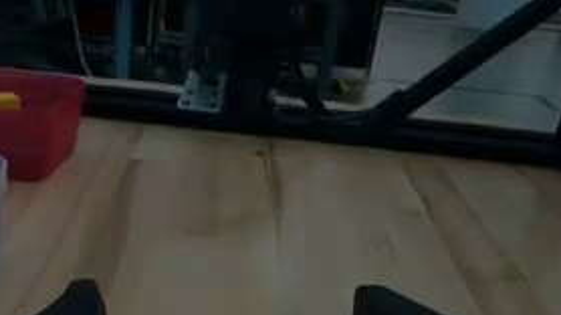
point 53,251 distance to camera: 17.3 in
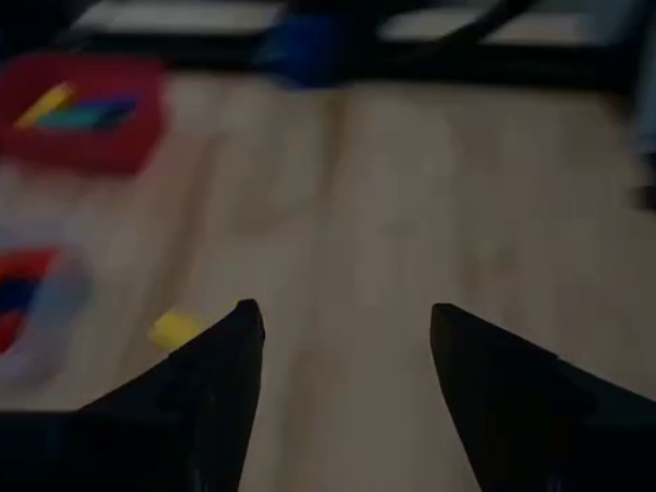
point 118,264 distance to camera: 16.1 in
